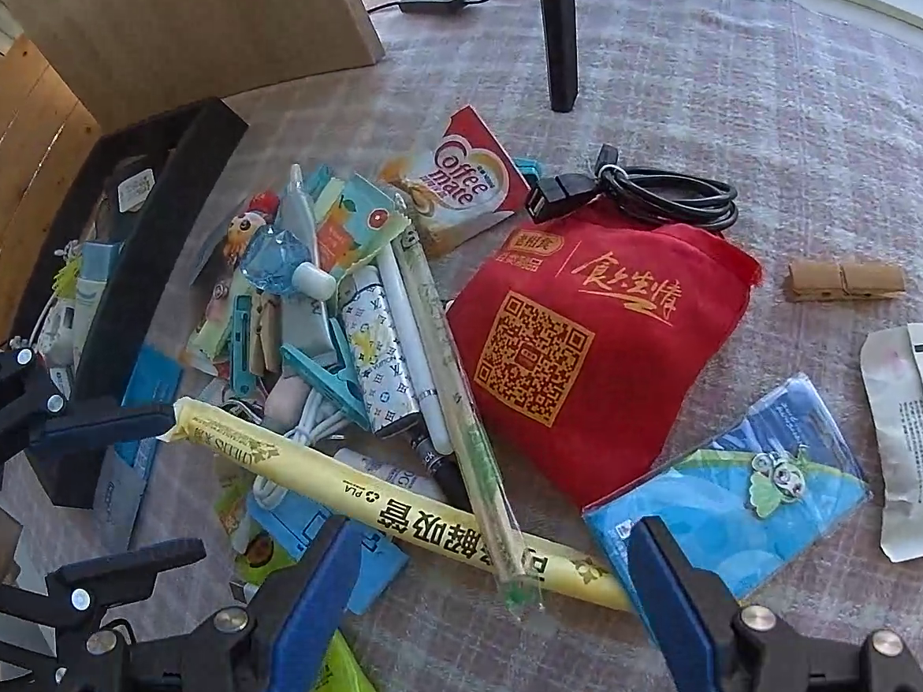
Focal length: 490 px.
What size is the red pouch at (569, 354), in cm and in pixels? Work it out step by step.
Real span ~ 9.2 cm
Edges: (515, 444), (647, 227)
Apparent span = sqrt((647 - 515)**2 + (444 - 227)**2) = 254 px
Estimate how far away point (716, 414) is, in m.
0.180
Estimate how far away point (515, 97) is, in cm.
24.6
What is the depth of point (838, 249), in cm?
17.4
